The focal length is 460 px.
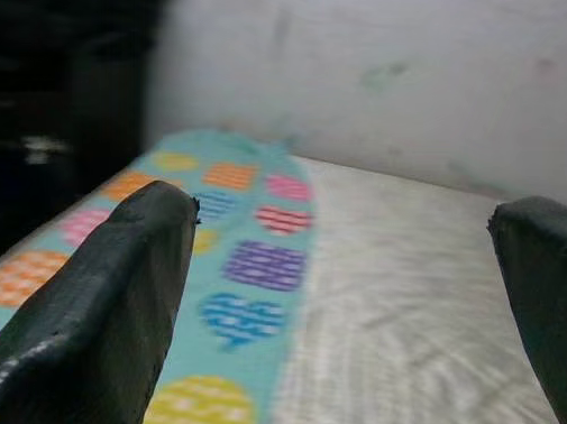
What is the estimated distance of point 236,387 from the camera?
551mm

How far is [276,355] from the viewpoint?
60.5 centimetres

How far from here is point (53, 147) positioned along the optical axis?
1.06 metres

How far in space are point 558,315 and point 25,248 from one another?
2.562 ft

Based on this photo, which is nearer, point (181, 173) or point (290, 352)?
point (290, 352)

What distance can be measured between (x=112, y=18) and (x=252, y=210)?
1.604ft

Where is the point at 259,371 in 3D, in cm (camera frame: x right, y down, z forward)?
(-2.8, 19.6, 57.6)

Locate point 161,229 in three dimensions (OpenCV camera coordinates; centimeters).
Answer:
(-2.0, 0.3, 7.6)

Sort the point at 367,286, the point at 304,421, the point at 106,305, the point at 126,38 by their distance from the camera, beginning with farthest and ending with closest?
the point at 126,38 > the point at 367,286 > the point at 304,421 > the point at 106,305

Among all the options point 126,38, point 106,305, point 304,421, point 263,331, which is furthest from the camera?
point 126,38

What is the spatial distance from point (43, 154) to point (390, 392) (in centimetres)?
91.3

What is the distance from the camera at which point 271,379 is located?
568mm

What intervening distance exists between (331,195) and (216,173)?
0.27 meters

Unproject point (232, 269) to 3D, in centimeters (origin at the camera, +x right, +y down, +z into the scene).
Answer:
(-8.1, 9.3, 75.4)

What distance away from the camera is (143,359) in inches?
3.02

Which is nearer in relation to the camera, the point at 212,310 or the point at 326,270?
the point at 212,310

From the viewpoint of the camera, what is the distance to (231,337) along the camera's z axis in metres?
0.62

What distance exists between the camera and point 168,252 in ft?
0.27

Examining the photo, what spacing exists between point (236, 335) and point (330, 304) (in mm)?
164

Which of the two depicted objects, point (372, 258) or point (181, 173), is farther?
point (181, 173)

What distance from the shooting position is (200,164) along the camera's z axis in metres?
1.08

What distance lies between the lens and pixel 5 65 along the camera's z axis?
3.171ft

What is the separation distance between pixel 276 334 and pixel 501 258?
0.56 metres
